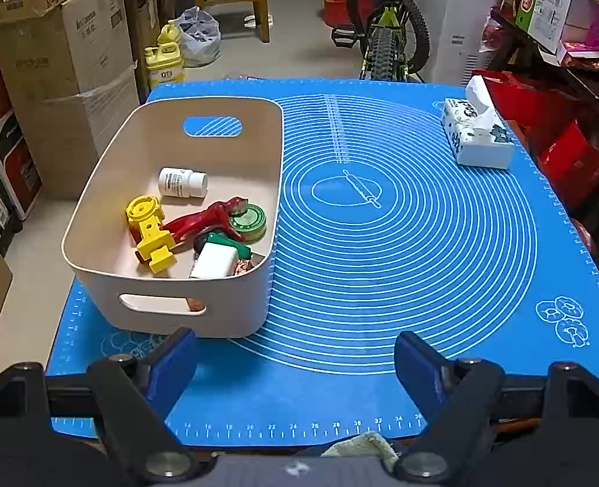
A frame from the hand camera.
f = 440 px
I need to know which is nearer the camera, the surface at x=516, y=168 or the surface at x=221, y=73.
the surface at x=516, y=168
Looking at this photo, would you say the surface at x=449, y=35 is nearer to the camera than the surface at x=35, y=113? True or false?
false
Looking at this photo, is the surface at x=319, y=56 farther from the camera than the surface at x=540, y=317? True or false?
true
